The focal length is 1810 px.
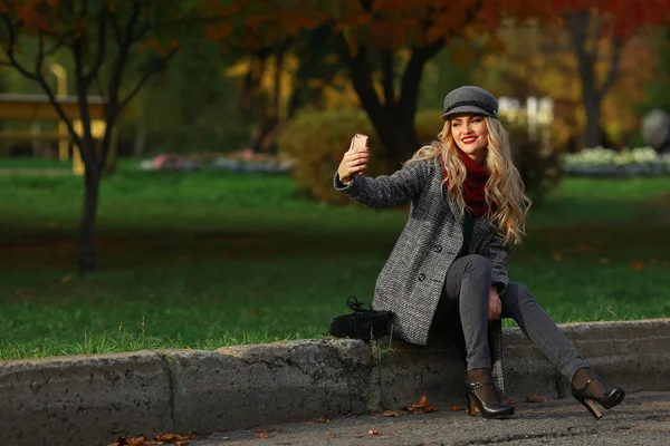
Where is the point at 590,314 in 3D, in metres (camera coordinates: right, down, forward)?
(1.36, 0.49, 9.67)

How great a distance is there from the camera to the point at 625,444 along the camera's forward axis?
6.59 m

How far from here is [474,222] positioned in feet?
24.6

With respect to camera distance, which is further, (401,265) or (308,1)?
(308,1)

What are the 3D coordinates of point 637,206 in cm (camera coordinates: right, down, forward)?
(443, -24, 2649)

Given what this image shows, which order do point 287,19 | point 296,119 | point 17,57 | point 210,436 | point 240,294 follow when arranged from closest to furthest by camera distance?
point 210,436, point 240,294, point 287,19, point 296,119, point 17,57

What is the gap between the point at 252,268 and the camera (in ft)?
47.5

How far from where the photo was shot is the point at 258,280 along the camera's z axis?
527 inches

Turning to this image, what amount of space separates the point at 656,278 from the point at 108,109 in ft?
14.9

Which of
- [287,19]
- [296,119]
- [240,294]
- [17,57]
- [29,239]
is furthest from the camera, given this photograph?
[17,57]

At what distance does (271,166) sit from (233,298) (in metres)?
27.3

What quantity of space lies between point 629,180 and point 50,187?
1488 cm

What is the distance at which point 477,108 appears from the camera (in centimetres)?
743

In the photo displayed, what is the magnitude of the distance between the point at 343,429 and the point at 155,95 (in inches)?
1718

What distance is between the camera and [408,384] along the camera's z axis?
24.8 ft

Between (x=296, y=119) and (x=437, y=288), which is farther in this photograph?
(x=296, y=119)

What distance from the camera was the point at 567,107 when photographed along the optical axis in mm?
64899

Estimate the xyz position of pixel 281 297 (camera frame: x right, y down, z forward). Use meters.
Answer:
(-0.35, 0.49, 11.95)

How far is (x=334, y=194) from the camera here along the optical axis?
26.1 m

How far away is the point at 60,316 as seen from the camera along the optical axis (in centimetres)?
1058

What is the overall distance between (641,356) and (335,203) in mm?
17815

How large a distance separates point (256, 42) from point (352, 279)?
4366 millimetres

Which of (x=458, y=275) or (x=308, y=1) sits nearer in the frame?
(x=458, y=275)
